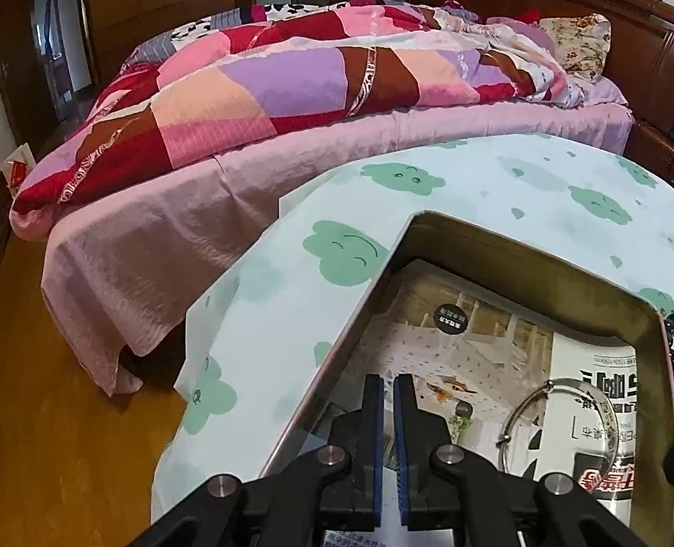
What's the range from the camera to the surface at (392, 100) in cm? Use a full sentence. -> The distance between the camera and the surface at (392, 100) comes out to 70.7 centimetres.
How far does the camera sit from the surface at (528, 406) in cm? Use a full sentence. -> The distance between the camera and the surface at (528, 406) comes out to 14.2 centimetres.
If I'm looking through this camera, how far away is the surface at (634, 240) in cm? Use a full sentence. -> The estimated depth of the surface at (634, 240) from the camera is 22.4 centimetres.
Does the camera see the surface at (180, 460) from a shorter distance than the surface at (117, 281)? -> Yes
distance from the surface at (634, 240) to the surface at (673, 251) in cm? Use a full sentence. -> The surface at (634, 240) and the surface at (673, 251) are 5.4 centimetres apart.
